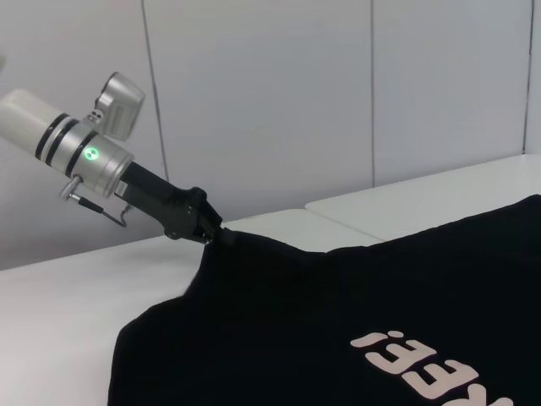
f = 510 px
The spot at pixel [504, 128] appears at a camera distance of 109.6 cm.
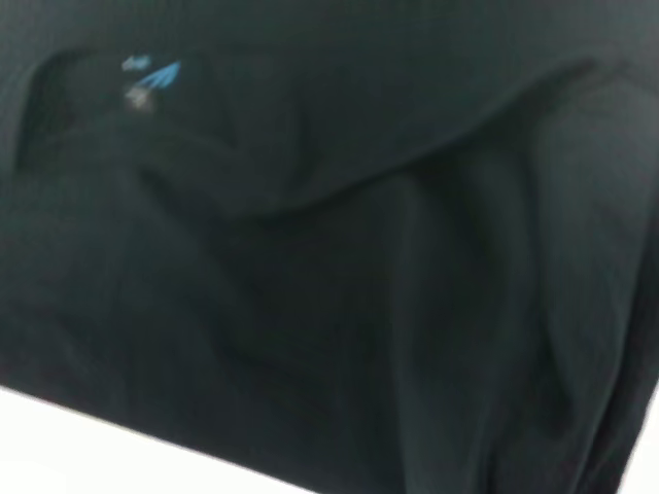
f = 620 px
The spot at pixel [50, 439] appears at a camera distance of 30.6 cm.
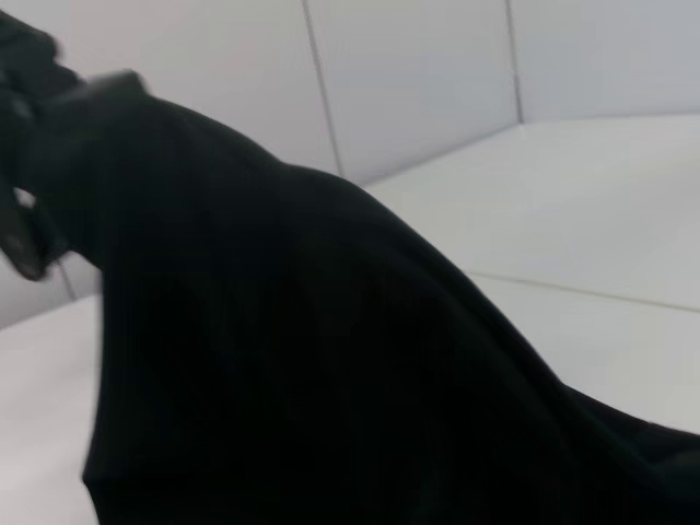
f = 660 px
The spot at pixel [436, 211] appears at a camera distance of 76.6 cm.
